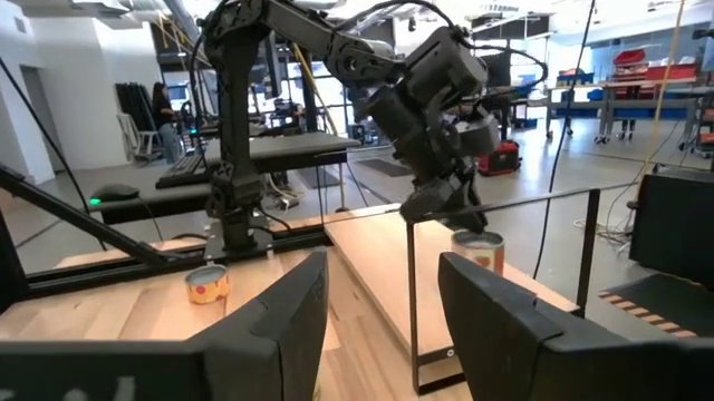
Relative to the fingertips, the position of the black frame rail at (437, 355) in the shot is lower.
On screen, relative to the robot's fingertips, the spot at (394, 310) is lower.
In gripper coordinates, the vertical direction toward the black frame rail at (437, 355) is down.
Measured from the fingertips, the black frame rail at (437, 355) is 274 mm away.
